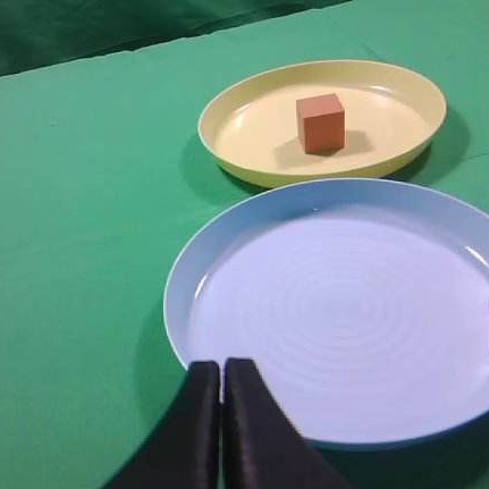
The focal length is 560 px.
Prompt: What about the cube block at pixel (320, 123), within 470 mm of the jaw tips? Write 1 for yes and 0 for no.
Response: 1

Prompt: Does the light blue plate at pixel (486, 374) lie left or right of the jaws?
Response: right

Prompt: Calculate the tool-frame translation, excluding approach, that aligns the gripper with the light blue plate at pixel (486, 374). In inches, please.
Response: right by 5.0, then down by 3.1

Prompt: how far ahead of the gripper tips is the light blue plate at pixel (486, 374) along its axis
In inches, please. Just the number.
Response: 5.2

